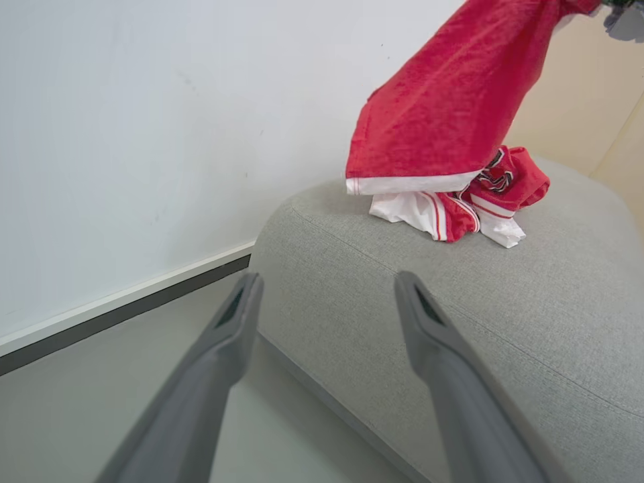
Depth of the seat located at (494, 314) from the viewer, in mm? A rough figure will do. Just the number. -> 345
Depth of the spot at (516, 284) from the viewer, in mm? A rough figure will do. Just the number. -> 373
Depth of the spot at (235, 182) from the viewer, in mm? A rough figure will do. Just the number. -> 691
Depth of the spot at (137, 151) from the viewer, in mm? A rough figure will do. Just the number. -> 507
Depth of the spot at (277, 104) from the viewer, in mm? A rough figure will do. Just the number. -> 679
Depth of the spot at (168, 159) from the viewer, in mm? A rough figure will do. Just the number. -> 553
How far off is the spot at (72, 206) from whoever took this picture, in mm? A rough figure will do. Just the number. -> 468
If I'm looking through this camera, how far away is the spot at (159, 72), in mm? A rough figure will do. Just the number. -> 479
